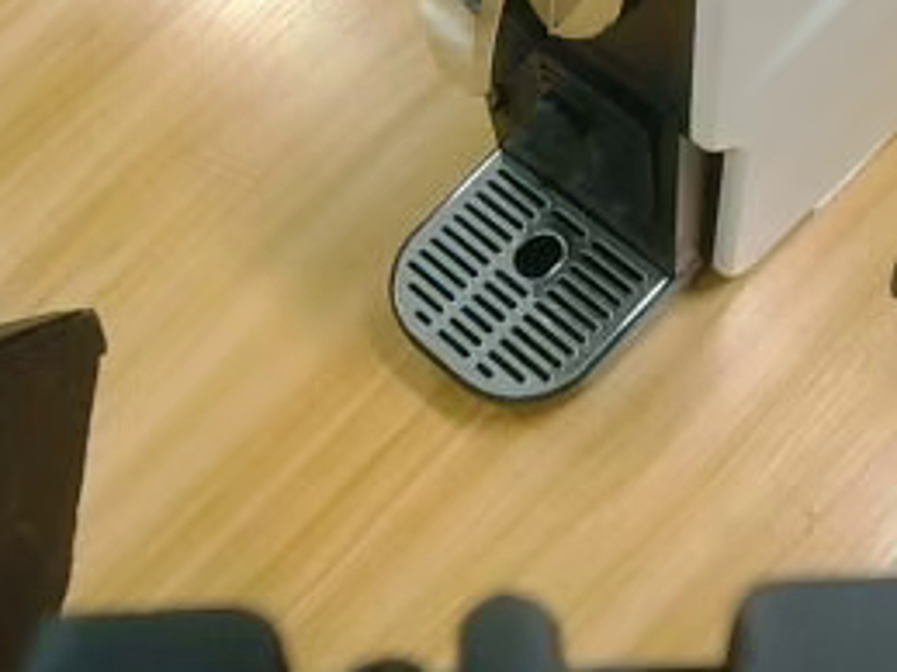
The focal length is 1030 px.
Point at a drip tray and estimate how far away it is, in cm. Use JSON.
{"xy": [517, 285], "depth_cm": 35.9}
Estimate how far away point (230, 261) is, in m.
0.408
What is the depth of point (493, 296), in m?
0.361
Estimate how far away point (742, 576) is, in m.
0.339
